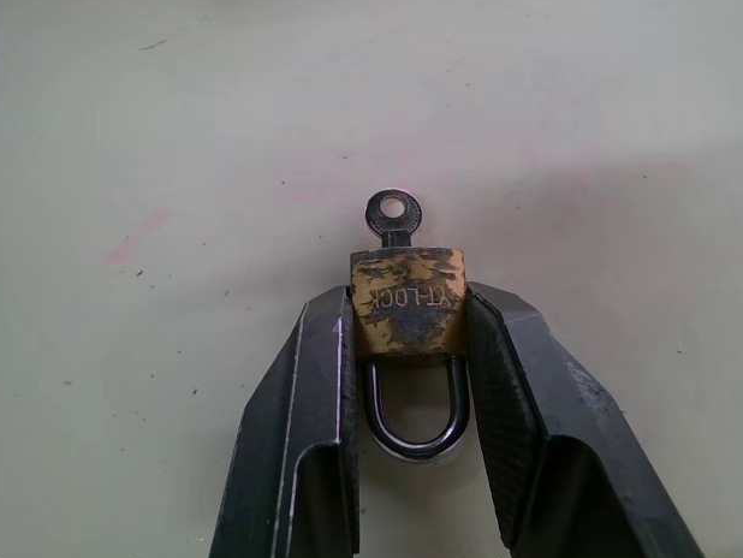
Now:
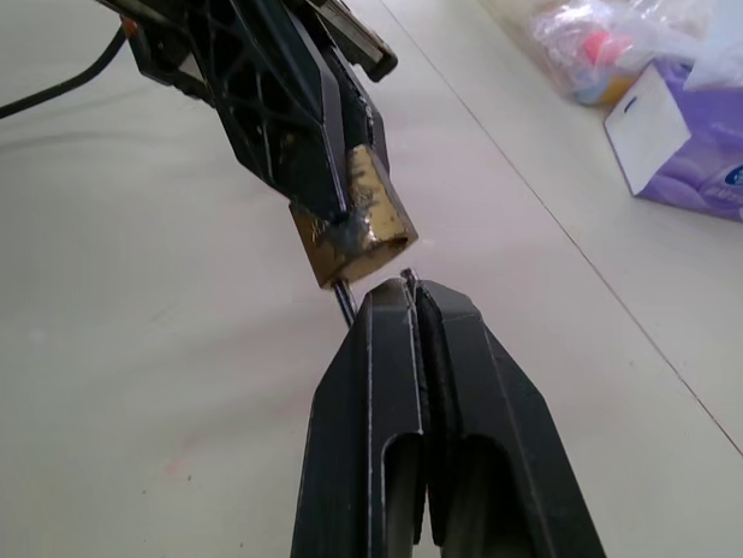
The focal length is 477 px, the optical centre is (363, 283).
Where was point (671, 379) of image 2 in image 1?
out of view
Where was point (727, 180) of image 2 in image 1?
out of view
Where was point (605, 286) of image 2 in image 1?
out of view
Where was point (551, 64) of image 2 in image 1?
out of view
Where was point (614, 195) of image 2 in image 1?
out of view
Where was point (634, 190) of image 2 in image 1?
out of view
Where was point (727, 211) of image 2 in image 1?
out of view
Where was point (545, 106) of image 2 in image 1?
out of view
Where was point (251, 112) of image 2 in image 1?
moved
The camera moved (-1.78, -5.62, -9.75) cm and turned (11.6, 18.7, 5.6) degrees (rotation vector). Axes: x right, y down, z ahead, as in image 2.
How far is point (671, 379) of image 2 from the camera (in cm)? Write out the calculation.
Match in image 1: out of view, so can't triangulate
Estimated depth ≈ 22.6 cm
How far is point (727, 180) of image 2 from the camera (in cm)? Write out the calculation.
Match in image 1: out of view, so can't triangulate
Estimated depth ≈ 29.6 cm
